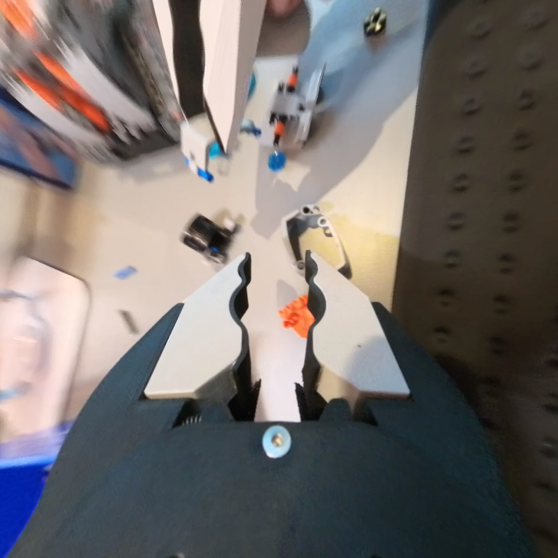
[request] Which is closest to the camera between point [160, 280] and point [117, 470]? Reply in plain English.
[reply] Comparing point [160, 280] with point [117, 470], the nearer to the camera is point [117, 470].
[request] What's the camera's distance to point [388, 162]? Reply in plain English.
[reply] The depth of point [388, 162] is 0.166 metres.
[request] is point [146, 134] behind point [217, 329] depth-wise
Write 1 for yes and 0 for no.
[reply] 1
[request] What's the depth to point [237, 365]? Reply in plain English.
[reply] Point [237, 365] lies at roughly 0.070 metres from the camera.
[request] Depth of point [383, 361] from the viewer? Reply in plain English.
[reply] The estimated depth of point [383, 361] from the camera is 0.070 metres.
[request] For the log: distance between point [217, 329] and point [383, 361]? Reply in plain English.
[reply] The direct distance between point [217, 329] and point [383, 361] works out to 0.054 metres.
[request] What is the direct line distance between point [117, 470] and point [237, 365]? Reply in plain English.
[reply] A string stretched from point [117, 470] to point [237, 365] would measure 0.033 metres.
